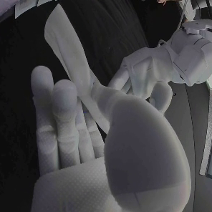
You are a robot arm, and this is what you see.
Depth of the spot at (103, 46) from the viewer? 34.5 inches
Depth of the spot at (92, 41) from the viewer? 30.2 inches
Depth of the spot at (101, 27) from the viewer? 34.3 inches
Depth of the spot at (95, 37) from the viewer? 31.6 inches
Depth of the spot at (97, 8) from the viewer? 33.0 inches
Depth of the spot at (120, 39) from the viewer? 45.0 inches
